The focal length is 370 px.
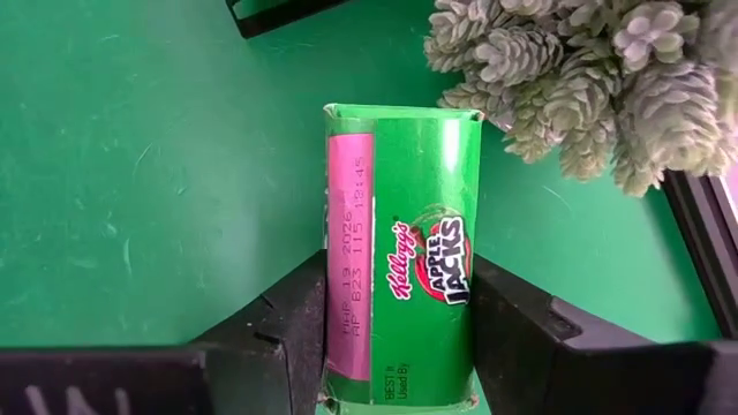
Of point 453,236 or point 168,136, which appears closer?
point 453,236

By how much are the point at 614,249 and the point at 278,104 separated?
0.218 m

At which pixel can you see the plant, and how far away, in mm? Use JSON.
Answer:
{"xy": [577, 69], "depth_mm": 120}

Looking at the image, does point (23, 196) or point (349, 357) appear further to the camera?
point (23, 196)

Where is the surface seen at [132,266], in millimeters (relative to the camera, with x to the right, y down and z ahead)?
(-127, 33, 204)

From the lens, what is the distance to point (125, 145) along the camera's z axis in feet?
0.673

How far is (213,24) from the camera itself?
0.210m

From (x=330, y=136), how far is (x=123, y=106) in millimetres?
172

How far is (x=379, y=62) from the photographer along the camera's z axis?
0.217 metres

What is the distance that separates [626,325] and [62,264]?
1.069ft

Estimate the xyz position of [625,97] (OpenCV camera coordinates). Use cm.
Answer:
(8.3, -3.5, 11.9)

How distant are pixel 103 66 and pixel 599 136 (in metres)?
0.243

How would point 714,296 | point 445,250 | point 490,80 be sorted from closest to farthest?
point 445,250, point 490,80, point 714,296

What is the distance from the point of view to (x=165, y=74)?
208mm

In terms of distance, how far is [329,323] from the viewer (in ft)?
0.306

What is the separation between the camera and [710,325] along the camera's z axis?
231 millimetres

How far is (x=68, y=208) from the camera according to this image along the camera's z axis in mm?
202

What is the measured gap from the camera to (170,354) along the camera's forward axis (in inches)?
1.39
